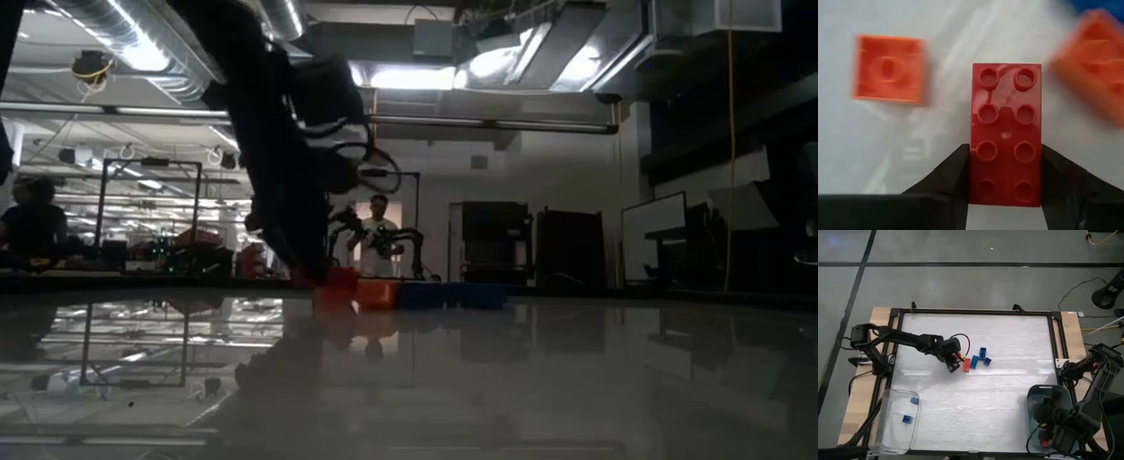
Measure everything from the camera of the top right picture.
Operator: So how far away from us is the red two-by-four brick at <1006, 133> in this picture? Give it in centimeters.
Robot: Around 9.0 centimeters.
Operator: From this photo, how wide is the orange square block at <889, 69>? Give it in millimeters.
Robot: About 33 millimeters across.
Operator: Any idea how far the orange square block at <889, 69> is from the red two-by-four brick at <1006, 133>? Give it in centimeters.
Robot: approx 6.5 centimeters
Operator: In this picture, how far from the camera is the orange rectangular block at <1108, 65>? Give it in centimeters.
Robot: It's 10.7 centimeters away.
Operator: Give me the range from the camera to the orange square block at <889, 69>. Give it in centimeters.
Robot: Depth: 10.3 centimeters.
